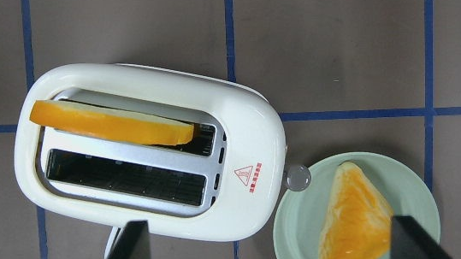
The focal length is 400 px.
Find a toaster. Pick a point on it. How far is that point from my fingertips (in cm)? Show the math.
Where the fingertips would meet: pixel (267, 226), depth ≈ 16.0 cm
Toaster: pixel (210, 189), depth ≈ 32.6 cm
Ahead = object depth - fingertip depth = 32.6 - 16.0 = 16.6 cm
Right of the fingertips ≈ -3.4 cm
Down from the fingertips ≈ 3.0 cm
Straight-line distance = sqrt(ahead^2 + right^2 + down^2) = sqrt(16.6^2 + (-3.4)^2 + 3.0^2) = 17.2 cm
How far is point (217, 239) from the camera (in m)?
0.327
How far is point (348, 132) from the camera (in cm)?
48.7
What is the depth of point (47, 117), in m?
0.242
